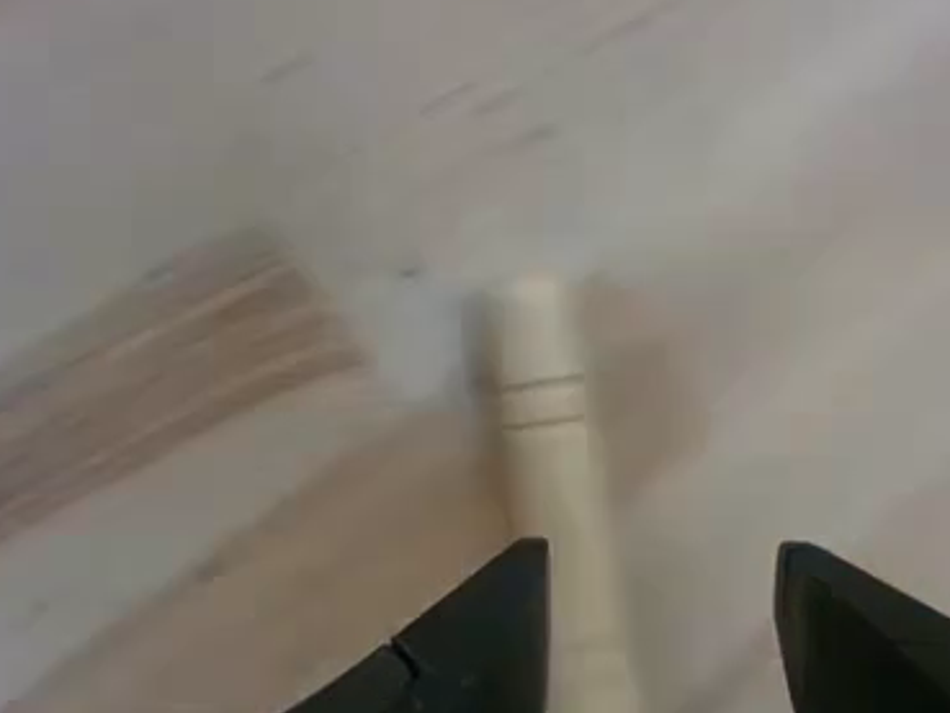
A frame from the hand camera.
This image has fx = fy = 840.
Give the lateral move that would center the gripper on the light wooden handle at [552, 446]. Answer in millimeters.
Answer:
Roughly 19 mm left.
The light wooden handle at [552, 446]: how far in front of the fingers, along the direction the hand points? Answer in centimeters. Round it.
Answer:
8 cm or so.
